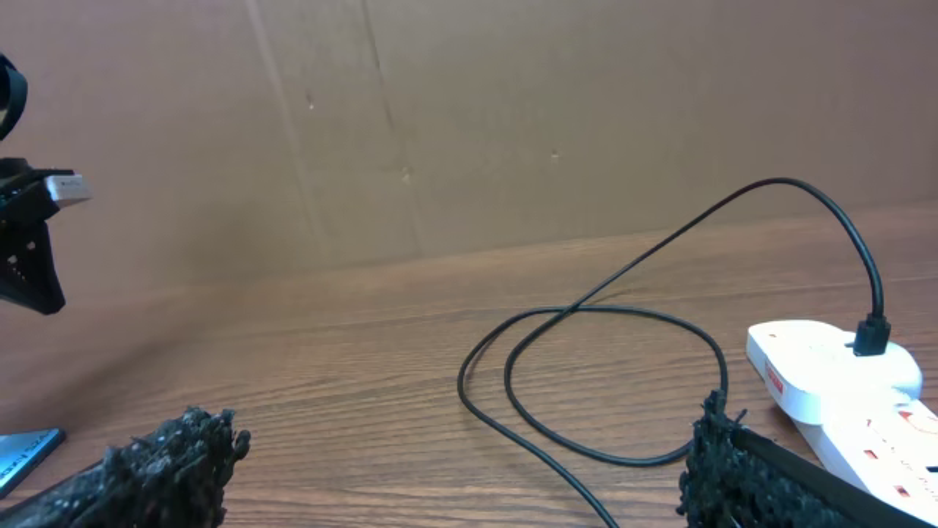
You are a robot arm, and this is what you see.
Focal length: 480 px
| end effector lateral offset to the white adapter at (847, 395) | Right 21.4 cm. |
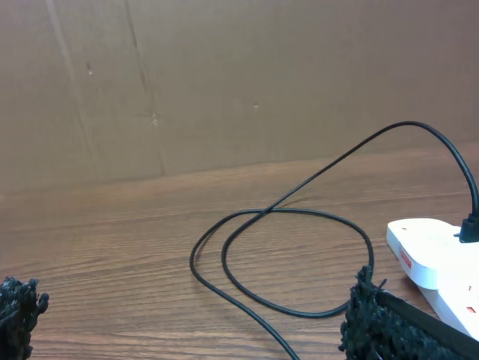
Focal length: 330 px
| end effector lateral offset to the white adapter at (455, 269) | Right 21.4 cm. |
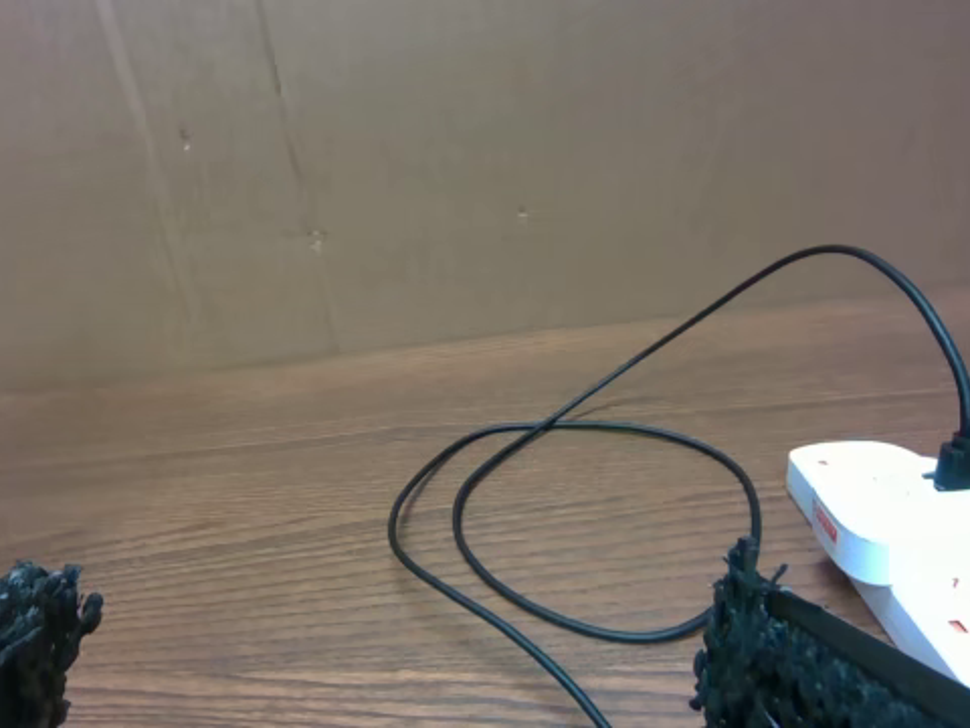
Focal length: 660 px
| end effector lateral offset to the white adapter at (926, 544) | Right 21.4 cm. |
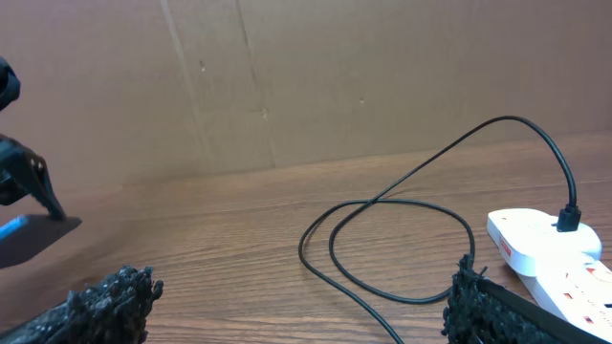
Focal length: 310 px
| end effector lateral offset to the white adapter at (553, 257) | Right 21.4 cm. |
